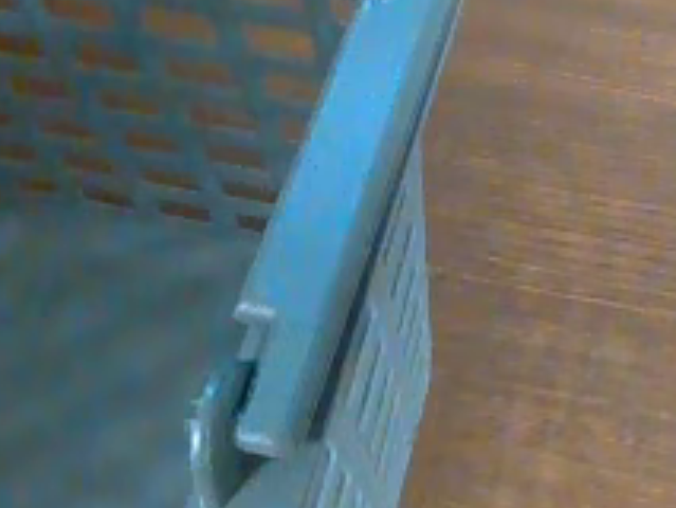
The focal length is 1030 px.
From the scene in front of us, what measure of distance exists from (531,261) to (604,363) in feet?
0.192

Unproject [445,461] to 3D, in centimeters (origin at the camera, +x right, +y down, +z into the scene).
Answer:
(4.6, 8.6, 42.4)

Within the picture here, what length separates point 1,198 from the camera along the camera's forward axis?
491mm

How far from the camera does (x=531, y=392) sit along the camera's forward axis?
0.429m

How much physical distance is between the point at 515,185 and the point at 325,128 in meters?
0.321

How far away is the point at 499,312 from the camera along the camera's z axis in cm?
44.9

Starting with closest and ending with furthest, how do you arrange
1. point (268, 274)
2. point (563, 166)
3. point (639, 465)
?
point (268, 274) < point (639, 465) < point (563, 166)

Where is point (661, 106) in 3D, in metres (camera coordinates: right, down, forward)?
(0.156, -0.071, 0.480)

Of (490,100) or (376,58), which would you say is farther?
(490,100)

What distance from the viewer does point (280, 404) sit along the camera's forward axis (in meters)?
0.148

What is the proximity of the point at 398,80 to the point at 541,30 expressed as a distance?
1.208ft

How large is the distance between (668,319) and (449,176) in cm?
12.4

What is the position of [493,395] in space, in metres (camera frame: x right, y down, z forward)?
(0.067, 0.060, 0.432)

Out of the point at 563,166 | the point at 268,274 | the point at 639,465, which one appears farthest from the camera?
the point at 563,166

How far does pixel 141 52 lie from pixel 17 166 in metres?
0.129

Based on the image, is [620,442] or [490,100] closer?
[620,442]

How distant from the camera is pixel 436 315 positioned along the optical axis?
0.455 metres

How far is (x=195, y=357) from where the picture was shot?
0.443 metres

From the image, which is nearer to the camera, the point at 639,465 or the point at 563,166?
the point at 639,465

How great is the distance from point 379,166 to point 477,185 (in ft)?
1.059

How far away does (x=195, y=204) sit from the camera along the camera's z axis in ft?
1.501

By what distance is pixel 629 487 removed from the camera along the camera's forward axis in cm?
40.1

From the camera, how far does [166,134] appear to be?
1.366ft
